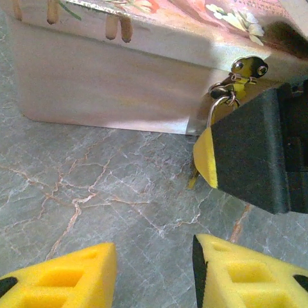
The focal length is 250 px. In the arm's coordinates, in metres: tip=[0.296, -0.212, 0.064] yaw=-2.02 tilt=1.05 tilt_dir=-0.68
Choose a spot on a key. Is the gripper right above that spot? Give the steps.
Key: at (192, 181)
Going straight down, the gripper lands at: (118, 267)
Offset right in the picture ≈ 0.050 m
Offset up in the picture ≈ 0.059 m
Picture right, in the arm's axes = (cos(yaw), sin(yaw)) = (cos(-2.02), sin(-2.02)) = (-0.434, -0.901)
Picture up, in the arm's axes = (-sin(yaw), cos(yaw)) = (0.901, -0.434)
Move = offset right · picture right + offset up · picture up = 0.050 · (-0.434, -0.901) + 0.059 · (0.901, -0.434) = (0.031, -0.071) m
New position = tip + move = (0.296, -0.212) + (0.031, -0.071) = (0.327, -0.283) m
Length of the move = √(0.031² + (-0.071)²) = 0.077 m
Lined up (within 0.02 m)? 0.077 ≥ 0.02, so no
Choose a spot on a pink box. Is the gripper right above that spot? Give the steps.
Pink box: at (109, 83)
Going straight down, the gripper lands at: (118, 267)
Offset right in the picture ≈ -0.022 m
Offset up in the picture ≈ 0.087 m
Picture right, in the arm's axes = (cos(yaw), sin(yaw)) = (cos(-2.02), sin(-2.02)) = (-0.434, -0.901)
Picture up, in the arm's axes = (-sin(yaw), cos(yaw)) = (0.901, -0.434)
Move = offset right · picture right + offset up · picture up = -0.022 · (-0.434, -0.901) + 0.087 · (0.901, -0.434) = (0.088, -0.018) m
New position = tip + move = (0.296, -0.212) + (0.088, -0.018) = (0.384, -0.230) m
Length of the move = √(0.088² + (-0.018)²) = 0.090 m
Lined up (within 0.02 m)? 0.090 ≥ 0.02, so no
